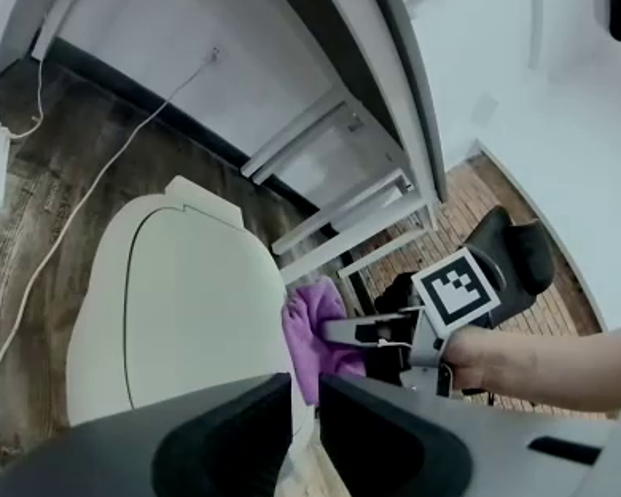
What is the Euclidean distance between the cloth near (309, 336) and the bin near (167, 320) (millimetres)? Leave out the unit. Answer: 166
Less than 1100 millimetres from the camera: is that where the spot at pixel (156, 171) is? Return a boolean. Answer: True
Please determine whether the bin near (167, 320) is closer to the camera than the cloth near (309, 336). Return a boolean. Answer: True
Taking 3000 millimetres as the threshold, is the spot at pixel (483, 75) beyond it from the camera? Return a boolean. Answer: False
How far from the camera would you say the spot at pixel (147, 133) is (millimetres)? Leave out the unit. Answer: 804
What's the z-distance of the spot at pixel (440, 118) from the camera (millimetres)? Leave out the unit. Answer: 1378
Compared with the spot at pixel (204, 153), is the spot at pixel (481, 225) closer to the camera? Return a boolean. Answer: True
